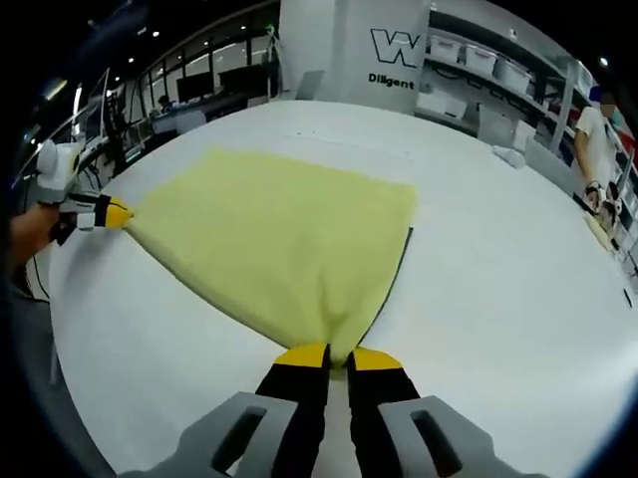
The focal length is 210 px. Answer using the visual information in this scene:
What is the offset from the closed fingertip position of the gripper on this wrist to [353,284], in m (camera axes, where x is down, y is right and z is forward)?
(-0.031, 0.005, 0.019)

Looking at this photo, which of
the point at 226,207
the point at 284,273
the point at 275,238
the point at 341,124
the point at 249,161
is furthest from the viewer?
the point at 341,124

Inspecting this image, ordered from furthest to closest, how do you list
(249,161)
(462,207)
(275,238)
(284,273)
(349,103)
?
(349,103), (249,161), (462,207), (275,238), (284,273)

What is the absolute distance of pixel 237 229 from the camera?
18.1cm

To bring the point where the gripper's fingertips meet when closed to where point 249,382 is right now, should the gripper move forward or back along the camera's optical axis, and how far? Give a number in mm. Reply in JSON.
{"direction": "back", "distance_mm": 26}

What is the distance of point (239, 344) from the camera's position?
0.389 feet

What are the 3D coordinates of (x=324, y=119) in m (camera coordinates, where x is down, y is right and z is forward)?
(-0.378, -0.018, 0.525)

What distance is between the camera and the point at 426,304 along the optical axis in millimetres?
146

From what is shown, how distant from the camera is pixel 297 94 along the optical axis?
5.909 ft

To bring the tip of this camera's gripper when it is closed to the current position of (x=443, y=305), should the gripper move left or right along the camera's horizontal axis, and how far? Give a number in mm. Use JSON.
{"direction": "right", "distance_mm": 77}

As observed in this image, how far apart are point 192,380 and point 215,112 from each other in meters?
2.311

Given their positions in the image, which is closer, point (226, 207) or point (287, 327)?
point (287, 327)

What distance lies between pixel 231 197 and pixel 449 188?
302 millimetres

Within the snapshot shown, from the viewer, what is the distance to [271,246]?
16.9 centimetres

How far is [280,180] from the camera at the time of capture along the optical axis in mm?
240

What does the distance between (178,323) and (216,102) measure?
2.285 m

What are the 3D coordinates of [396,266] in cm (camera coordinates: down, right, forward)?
(1.3, 5.0, 15.6)

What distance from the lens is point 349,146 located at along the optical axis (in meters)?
0.356

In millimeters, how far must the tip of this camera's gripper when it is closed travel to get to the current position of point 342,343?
12

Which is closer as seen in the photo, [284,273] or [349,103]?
[284,273]

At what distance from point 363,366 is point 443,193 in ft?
0.871

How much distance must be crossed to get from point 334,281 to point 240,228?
0.102 meters

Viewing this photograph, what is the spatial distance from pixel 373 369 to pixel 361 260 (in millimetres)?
91

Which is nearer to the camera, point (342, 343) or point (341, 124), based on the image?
point (342, 343)

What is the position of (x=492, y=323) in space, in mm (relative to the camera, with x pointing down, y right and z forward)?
(62, 137, 130)

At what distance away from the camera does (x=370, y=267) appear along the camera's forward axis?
157mm

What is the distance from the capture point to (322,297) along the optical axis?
0.457 ft
